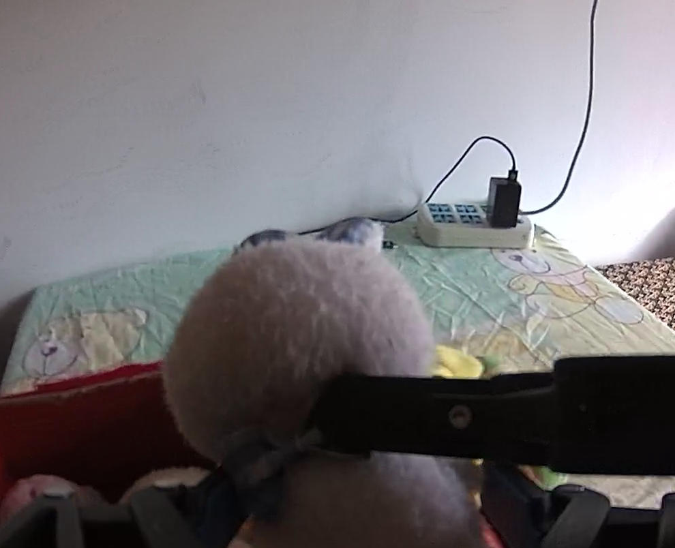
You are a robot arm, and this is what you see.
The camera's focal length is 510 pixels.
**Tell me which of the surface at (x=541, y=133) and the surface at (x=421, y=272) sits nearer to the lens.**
The surface at (x=421, y=272)

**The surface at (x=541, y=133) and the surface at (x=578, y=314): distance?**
0.397 m

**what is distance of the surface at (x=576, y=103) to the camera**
0.815 m

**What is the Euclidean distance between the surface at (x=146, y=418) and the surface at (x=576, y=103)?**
0.860 m

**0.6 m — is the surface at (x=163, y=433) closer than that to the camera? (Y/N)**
Y

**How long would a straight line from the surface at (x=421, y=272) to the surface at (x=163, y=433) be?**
0.428 m

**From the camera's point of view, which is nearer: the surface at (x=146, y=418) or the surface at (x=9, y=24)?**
The surface at (x=146, y=418)

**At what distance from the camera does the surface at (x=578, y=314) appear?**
0.566 m

